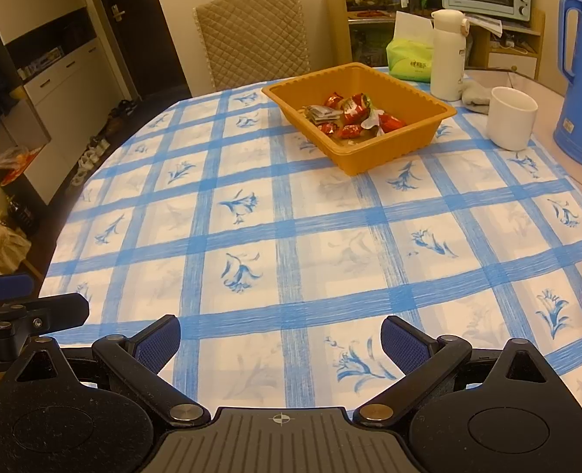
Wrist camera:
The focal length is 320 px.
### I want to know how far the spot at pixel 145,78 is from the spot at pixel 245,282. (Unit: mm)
Somewhere around 3435 mm.

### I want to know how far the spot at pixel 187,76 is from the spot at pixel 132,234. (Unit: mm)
Somewhere around 1339 mm.

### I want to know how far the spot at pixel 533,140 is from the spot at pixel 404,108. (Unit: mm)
Somewhere around 259 mm.

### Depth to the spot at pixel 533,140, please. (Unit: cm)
It's about 45.4 cm away.

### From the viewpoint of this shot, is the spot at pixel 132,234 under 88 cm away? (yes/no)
yes

